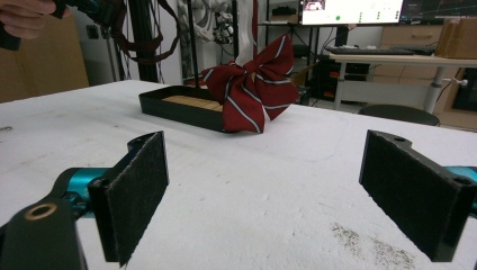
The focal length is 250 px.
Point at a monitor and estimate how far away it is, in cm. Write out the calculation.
Pixel: (323, 12)
Edge pixels: (300, 12), (399, 12)
Size in the image = 399 − 300 = 99 px
True size ≈ 57.6 cm
Depth = focal length × true size / size in the image = 250 × 57.6 / 99 = 145.5 cm
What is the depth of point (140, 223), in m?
0.075
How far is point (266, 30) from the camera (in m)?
3.192
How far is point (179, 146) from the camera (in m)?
0.301
